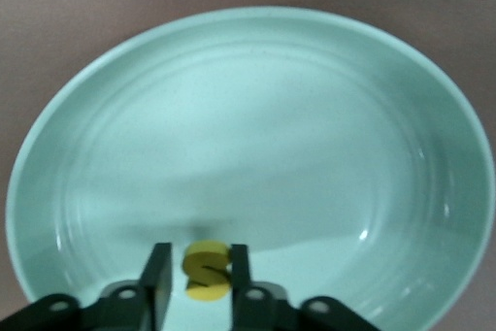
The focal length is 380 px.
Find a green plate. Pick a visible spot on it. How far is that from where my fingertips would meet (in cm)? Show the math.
Where the fingertips would meet: at (202, 267), depth ≈ 16.4 cm
Green plate: at (303, 148), depth ≈ 16.1 cm
Ahead = object depth − fingertip depth = 16.1 − 16.4 = -0.3 cm
Right of the fingertips ≈ 4.3 cm
Down from the fingertips ≈ -5.2 cm
Total distance = √(ahead² + right² + down²) = √((-0.3)² + 4.3² + (-5.2)²) = 6.8 cm
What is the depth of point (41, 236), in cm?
15.7
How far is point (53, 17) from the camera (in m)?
0.140
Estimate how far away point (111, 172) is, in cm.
16.0
